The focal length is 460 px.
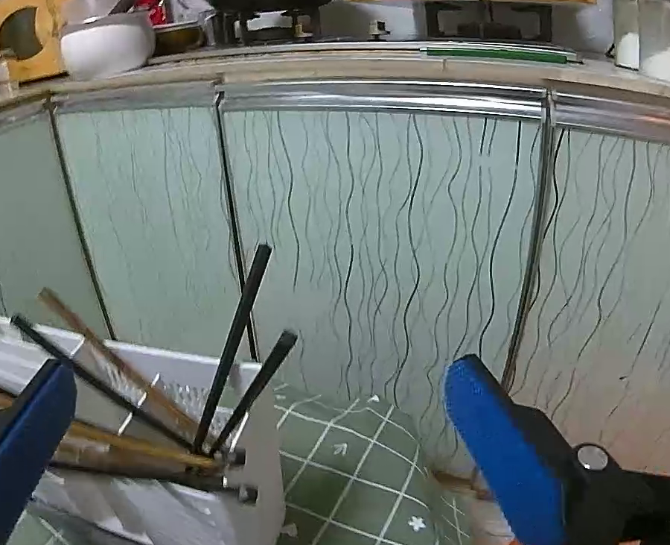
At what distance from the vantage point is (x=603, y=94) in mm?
404

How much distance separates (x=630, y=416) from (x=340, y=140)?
58.1cm

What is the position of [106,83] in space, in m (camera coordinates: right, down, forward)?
(-0.392, -0.332, 0.680)

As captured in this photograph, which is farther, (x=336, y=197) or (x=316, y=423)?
(x=336, y=197)

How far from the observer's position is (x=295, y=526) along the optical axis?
35.2cm

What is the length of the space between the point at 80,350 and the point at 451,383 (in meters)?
0.264

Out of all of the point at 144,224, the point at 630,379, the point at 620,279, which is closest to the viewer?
the point at 620,279

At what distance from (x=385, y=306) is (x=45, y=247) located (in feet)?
2.380

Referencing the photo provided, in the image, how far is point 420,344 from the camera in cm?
67.2

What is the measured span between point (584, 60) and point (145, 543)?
0.752 meters

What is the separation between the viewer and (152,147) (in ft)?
2.329

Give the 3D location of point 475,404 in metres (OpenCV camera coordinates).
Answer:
(0.034, 0.032, 0.104)

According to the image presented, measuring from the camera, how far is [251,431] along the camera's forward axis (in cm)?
24.2

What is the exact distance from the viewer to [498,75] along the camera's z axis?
452 mm

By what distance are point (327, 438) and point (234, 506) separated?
219 millimetres

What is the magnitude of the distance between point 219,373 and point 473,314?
429 mm

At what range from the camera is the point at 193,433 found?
11.32 inches

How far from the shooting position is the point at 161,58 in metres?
0.733

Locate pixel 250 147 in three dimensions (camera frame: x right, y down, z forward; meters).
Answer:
(-0.119, -0.180, 0.633)

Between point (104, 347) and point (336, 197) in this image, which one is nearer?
point (104, 347)

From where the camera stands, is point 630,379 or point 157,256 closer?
point 630,379

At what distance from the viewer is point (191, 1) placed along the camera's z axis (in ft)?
3.734

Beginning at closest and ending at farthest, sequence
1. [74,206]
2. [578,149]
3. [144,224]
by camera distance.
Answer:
[578,149] < [144,224] < [74,206]
